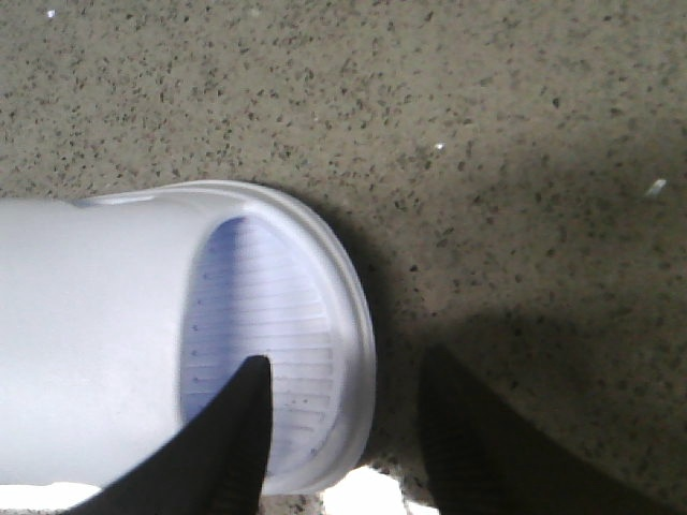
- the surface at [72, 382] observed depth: 13.9 cm
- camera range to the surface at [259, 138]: 19.4 cm
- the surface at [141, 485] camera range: 6.8 cm
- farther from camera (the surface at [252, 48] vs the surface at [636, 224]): the surface at [252, 48]
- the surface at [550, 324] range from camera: 14.7 cm
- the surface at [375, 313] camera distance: 16.6 cm
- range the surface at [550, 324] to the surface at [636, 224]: 3.6 cm
